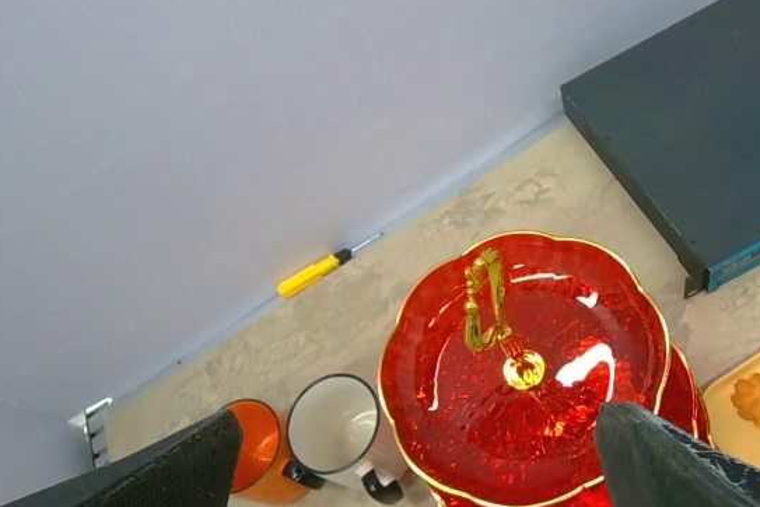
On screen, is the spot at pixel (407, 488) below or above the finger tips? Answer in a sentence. The spot at pixel (407, 488) appears below the finger tips in the shot.
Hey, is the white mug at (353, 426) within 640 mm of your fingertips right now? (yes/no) Yes.
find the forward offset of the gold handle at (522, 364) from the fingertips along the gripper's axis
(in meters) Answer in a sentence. The approach depth from the fingertips to the gold handle at (522, 364) is about 0.126 m.
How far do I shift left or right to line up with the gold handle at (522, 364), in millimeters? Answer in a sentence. The TCP must translate sideways to align with the gold handle at (522, 364), by 43 mm to the right.
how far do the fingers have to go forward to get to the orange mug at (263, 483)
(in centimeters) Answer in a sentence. The remaining forward travel before the fingers are even with the orange mug at (263, 483) is 16.5 cm.
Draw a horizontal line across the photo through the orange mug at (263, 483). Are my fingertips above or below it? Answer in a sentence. In the photo, the fingertips are above the orange mug at (263, 483).
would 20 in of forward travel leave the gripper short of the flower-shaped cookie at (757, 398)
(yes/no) No.
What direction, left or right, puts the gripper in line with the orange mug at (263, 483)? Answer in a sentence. The side of the gripper that the orange mug at (263, 483) is on is the left.
